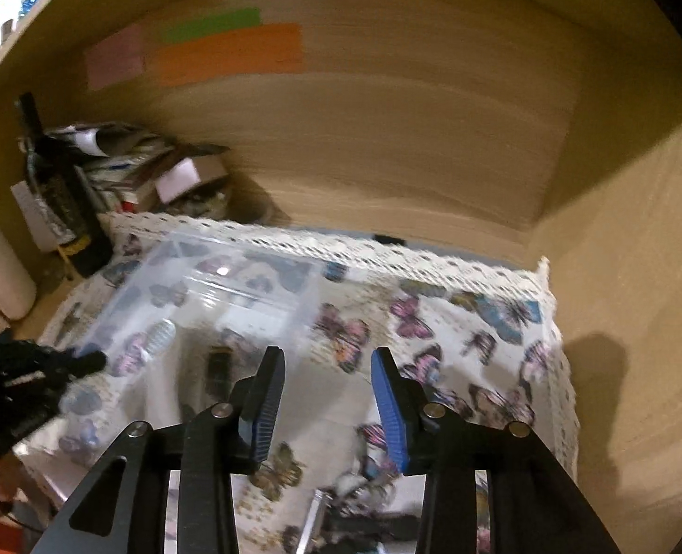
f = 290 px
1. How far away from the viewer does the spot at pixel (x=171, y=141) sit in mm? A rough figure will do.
Around 336 millimeters.
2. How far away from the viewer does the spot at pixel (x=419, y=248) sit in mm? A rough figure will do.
Around 321 millimeters.
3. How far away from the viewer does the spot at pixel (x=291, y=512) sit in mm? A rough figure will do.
Around 156 millimeters.
